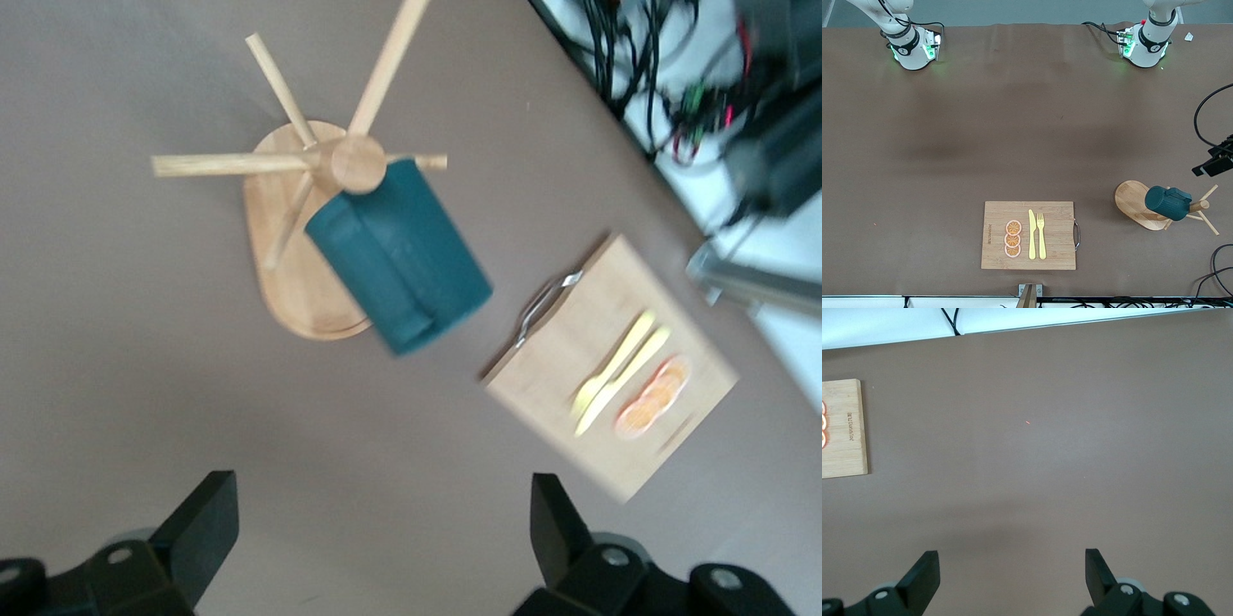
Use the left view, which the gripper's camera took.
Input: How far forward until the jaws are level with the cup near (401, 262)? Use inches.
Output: Approx. 4.0 in.
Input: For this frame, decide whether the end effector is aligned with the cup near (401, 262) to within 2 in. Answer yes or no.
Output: no
